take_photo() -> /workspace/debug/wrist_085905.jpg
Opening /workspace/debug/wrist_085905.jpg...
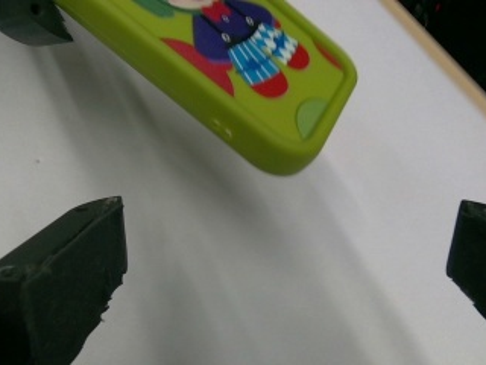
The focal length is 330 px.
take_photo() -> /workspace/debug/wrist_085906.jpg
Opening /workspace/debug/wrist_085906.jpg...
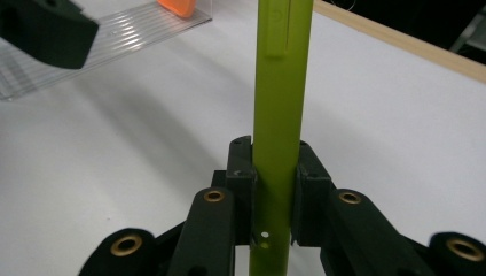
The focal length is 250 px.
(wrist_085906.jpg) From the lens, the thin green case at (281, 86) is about 7.3 cm away.
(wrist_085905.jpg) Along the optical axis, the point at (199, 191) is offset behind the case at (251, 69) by 5.9 cm.
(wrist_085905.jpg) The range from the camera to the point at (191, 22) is 11.2 cm.
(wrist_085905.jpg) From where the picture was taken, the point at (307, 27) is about 13.6 cm away.
